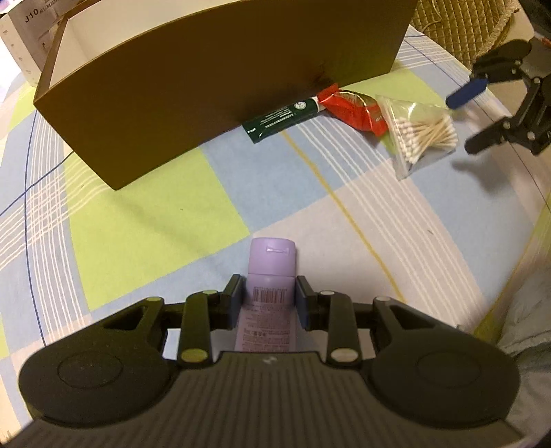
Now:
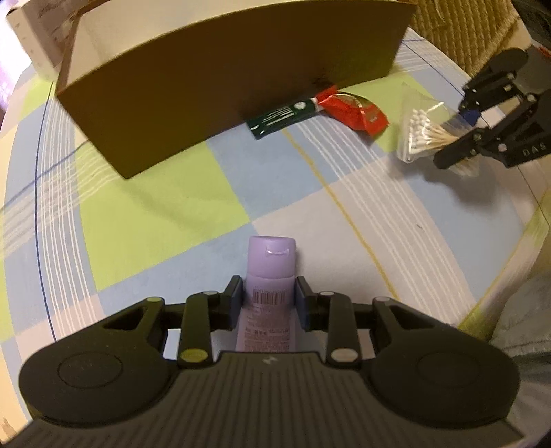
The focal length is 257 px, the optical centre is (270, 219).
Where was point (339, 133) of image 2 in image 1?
[342, 134]
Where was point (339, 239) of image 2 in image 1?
[347, 250]
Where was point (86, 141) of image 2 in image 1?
[73, 151]
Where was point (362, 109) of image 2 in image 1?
[366, 108]
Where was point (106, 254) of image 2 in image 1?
[98, 271]
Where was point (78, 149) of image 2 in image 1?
[66, 159]
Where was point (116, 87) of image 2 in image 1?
[99, 91]
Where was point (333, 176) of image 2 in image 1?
[338, 181]
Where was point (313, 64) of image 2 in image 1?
[313, 61]
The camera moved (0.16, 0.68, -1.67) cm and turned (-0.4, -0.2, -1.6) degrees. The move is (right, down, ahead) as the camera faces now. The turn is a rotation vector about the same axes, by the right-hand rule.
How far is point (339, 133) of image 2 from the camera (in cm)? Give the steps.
Same point in image 1: (342, 134)
Lens distortion: too large to triangulate
Depth ≈ 23.4 cm
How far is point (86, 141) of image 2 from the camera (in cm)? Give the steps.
Same point in image 1: (73, 151)
Lens distortion: too large to triangulate
Depth ≈ 23.1 cm
